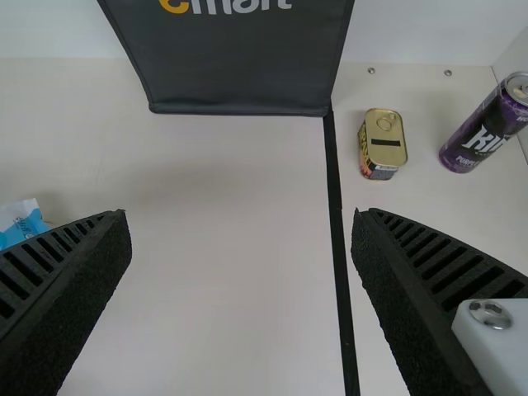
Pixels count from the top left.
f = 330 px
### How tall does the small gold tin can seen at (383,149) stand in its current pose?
It's 1.9 inches tall.

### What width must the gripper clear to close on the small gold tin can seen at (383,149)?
Around 2.5 inches across.

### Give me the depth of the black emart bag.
Estimated at 17.5 inches.

